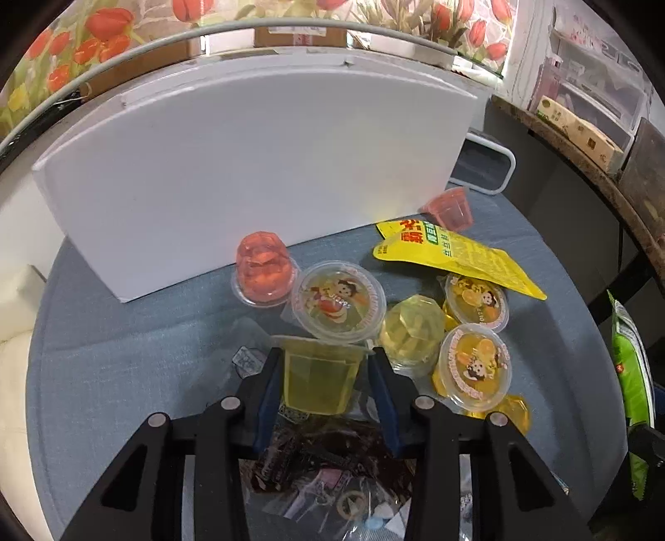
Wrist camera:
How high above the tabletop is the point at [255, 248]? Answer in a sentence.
Relative to the tabletop, the height of the point at [255, 248] is 3.0 cm.
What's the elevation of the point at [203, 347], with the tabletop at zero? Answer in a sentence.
Measured up from the tabletop, the point at [203, 347] is at 0.0 cm.
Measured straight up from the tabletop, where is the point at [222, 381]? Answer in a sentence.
Measured up from the tabletop, the point at [222, 381] is at 0.0 cm.
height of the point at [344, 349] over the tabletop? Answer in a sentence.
The point at [344, 349] is 3.1 cm above the tabletop.
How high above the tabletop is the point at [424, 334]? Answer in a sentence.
Relative to the tabletop, the height of the point at [424, 334] is 2.7 cm.
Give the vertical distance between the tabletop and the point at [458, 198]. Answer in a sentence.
Measured up from the tabletop, the point at [458, 198] is at 3.0 cm.
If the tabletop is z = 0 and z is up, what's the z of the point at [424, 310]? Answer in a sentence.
The point at [424, 310] is 2.8 cm above the tabletop.
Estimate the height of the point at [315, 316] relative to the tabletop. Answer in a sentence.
Measured up from the tabletop, the point at [315, 316] is at 2.9 cm.
